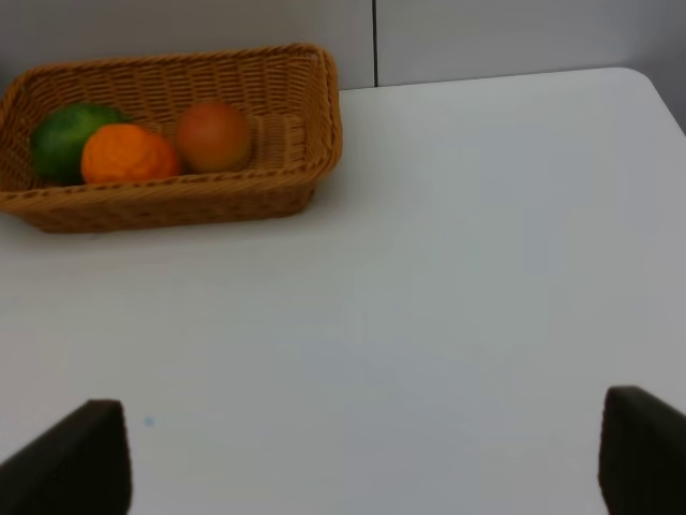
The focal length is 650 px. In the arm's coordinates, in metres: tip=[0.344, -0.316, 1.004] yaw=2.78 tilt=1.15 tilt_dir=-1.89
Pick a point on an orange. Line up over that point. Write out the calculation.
Orange: pixel (125, 153)
Where the gripper would land: below the picture
Error right in the picture: about -0.170 m
Error up in the picture: about 0.334 m
Picture right, in the arm's axes = (cos(yaw), sin(yaw)) = (cos(2.78), sin(2.78)) = (-0.935, 0.354)
Picture up, in the arm's axes = (-sin(yaw), cos(yaw)) = (-0.354, -0.935)
Move = error right * picture right + error up * picture up = -0.170 * (-0.935, 0.354) + 0.334 * (-0.354, -0.935) = (0.041, -0.372) m
New position = tip + move = (0.344, -0.316) + (0.041, -0.372) = (0.385, -0.688) m
Distance to move = sqrt(0.041^2 + (-0.372)^2) = 0.374 m
Lined up to begin with (within 0.02 m)? 0.374 >= 0.02, so no
